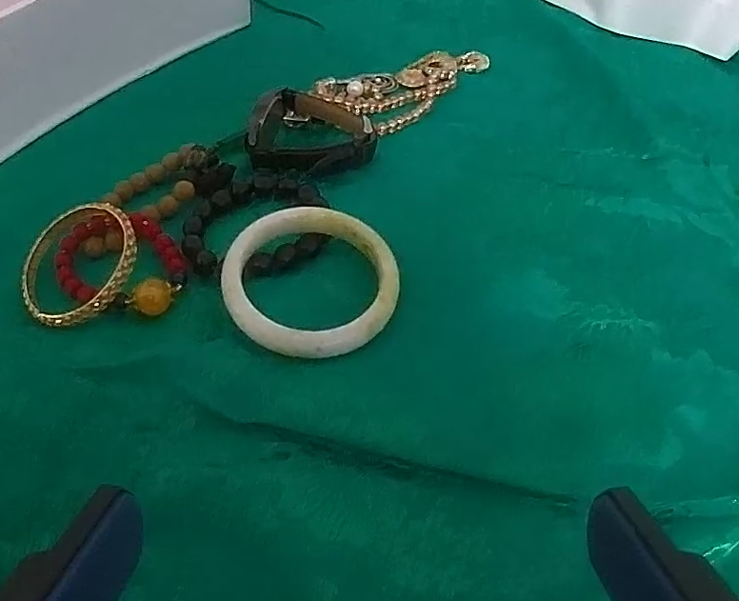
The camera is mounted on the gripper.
Prompt: For pixel 633,439 and pixel 269,72, whose distance to the camera is larger?
Response: pixel 269,72

Prompt: depth from camera for pixel 18,511
Answer in metres. Leave out the unit.
Response: 0.19

Prompt: Give me the range from the camera to pixel 100,107. Answer in metres. Leave out the unit.
Response: 0.39

Prompt: What's the depth to pixel 285,229, in metres? Leave out the unit.
Response: 0.28

Prompt: How far does pixel 209,392 lie from the point of view of this shot, in metres? Leave out the unit.
Response: 0.23

Prompt: Could you estimate how far pixel 47,340 is from the camera, in metres? Leave out the unit.
Response: 0.25

Prompt: how far apart pixel 269,72 and pixel 18,511
Answer in metres. Leave out the unit.
Response: 0.35

